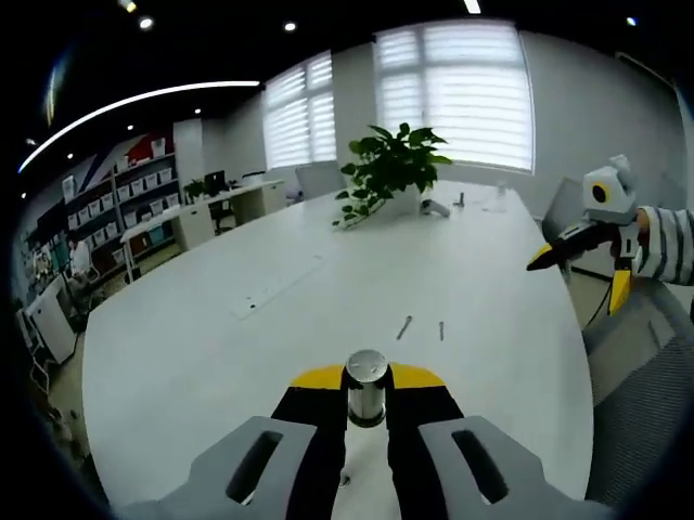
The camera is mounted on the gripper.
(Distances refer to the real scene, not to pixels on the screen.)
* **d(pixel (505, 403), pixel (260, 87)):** 485.9 centimeters.
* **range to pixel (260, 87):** 296.0 centimeters.
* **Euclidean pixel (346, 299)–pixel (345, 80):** 300.2 centimeters.
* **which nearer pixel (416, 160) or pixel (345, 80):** Pixel (416, 160).
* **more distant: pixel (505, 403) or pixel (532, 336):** Pixel (532, 336).
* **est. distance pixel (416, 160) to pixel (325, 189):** 81.1 centimeters.
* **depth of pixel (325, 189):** 141.1 centimeters.
